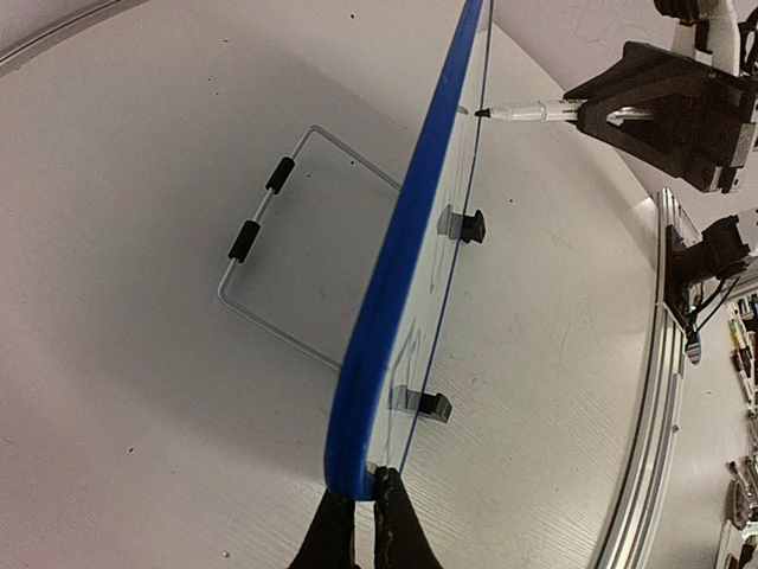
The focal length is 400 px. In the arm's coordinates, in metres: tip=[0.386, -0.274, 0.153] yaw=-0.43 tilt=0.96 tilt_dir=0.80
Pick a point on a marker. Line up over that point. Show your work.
Marker: pixel (561, 109)
Spot straight below the gripper: (262, 461)
Offset right in the picture ~ 0.092 m
Offset up in the picture ~ 0.154 m
Picture right, in the arm's axes = (cos(yaw), sin(yaw)) = (cos(-0.43), sin(-0.43)) = (0.909, -0.417)
Picture up, in the arm's axes = (-sin(yaw), cos(yaw)) = (0.417, 0.909)
Move = offset right * picture right + offset up * picture up = 0.092 * (0.909, -0.417) + 0.154 * (0.417, 0.909) = (0.148, 0.102) m
New position = tip + move = (0.386, -0.274) + (0.148, 0.102) = (0.534, -0.172) m
Distance to move = sqrt(0.148**2 + 0.102**2) = 0.180 m
Lined up to begin with (within 0.02 m)? 0.180 >= 0.02, so no
